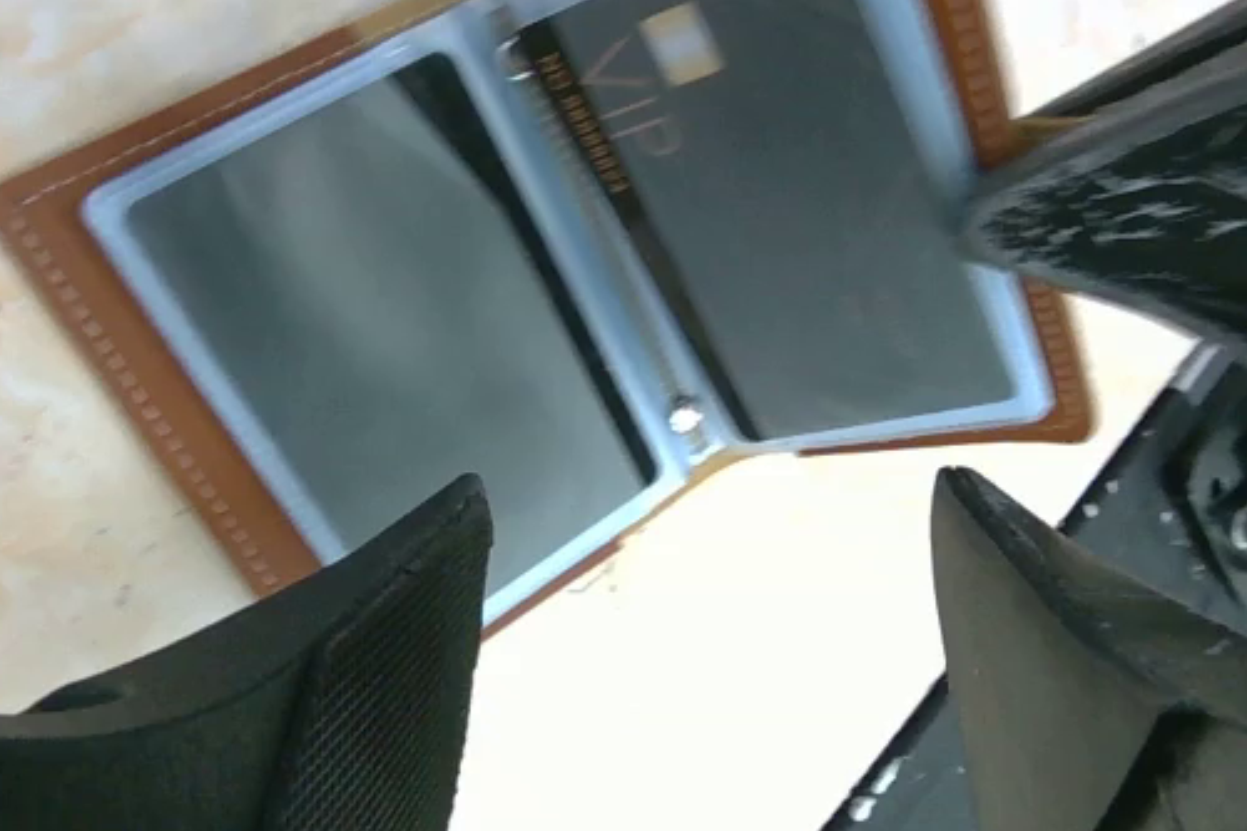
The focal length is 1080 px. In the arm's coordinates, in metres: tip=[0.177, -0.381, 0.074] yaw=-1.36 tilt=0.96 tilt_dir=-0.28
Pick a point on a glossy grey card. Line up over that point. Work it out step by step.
Glossy grey card: pixel (367, 307)
Going straight down, the gripper lands at: (555, 448)
Error right in the image ≈ -0.033 m
Error up in the image ≈ 0.026 m
Image right, in the arm's axes = (cos(yaw), sin(yaw)) = (cos(-1.36), sin(-1.36)) = (0.209, -0.978)
Image up, in the arm's axes = (-sin(yaw), cos(yaw)) = (0.978, 0.209)
Move = error right × image right + error up × image up = -0.033 × (0.209, -0.978) + 0.026 × (0.978, 0.209) = (0.019, 0.038) m
New position = tip + move = (0.177, -0.381) + (0.019, 0.038) = (0.196, -0.343) m
Distance to move = √(0.019² + 0.038²) = 0.042 m
Lined up before the move (within 0.02 m)? 0.042 ≥ 0.02, so no
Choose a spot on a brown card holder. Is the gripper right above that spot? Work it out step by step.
Brown card holder: pixel (130, 394)
Going straight down, the gripper lands at: (555, 448)
Error right in the image ≈ -0.067 m
Error up in the image ≈ 0.013 m
Image right, in the arm's axes = (cos(yaw), sin(yaw)) = (cos(-1.36), sin(-1.36)) = (0.209, -0.978)
Image up, in the arm's axes = (-sin(yaw), cos(yaw)) = (0.978, 0.209)
Move = error right × image right + error up × image up = -0.067 × (0.209, -0.978) + 0.013 × (0.978, 0.209) = (-0.001, 0.068) m
New position = tip + move = (0.177, -0.381) + (-0.001, 0.068) = (0.176, -0.313) m
Distance to move = √((-0.001)² + 0.068²) = 0.068 m
Lined up (within 0.02 m)? 0.068 ≥ 0.02, so no
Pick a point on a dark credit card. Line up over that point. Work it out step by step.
Dark credit card: pixel (765, 182)
Going straight down, the gripper lands at: (555, 448)
Error right in the image ≈ 0.018 m
Error up in the image ≈ 0.045 m
Image right, in the arm's axes = (cos(yaw), sin(yaw)) = (cos(-1.36), sin(-1.36)) = (0.209, -0.978)
Image up, in the arm's axes = (-sin(yaw), cos(yaw)) = (0.978, 0.209)
Move = error right × image right + error up × image up = 0.018 × (0.209, -0.978) + 0.045 × (0.978, 0.209) = (0.048, -0.008) m
New position = tip + move = (0.177, -0.381) + (0.048, -0.008) = (0.225, -0.389) m
Distance to move = √(0.048² + (-0.008)²) = 0.049 m
Lined up before the move (within 0.02 m)? 0.049 ≥ 0.02, so no
